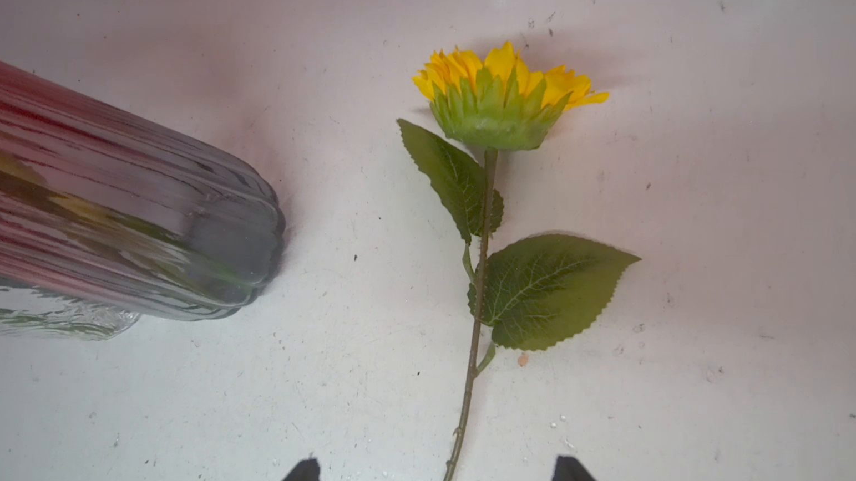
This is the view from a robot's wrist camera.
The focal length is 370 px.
Input: Going from the small sunflower seen at (x=497, y=105) to the green stem seen at (x=467, y=400), what are the camera-frame left/right, up/down and forward/back distances?
Output: 0.012 m to the left, 0.144 m down, 0.038 m forward
Input: Can you tell me whether the gripper should move up or down in the image to get away from the leaf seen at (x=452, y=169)?
Output: down
Input: If the gripper moves 0.1 m forward, will its fingertips undershoot the leaf? True or false?
Output: true
